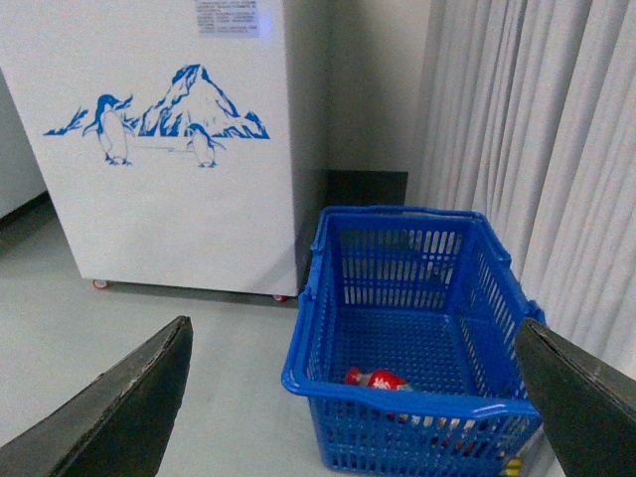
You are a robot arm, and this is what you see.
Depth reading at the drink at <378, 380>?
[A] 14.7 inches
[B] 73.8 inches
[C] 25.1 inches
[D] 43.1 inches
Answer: C
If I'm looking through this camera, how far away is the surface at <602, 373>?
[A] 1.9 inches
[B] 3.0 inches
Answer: B
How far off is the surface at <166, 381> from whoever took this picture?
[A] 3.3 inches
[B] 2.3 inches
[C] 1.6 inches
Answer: A
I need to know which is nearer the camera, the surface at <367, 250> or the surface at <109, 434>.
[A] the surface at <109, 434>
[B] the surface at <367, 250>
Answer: A
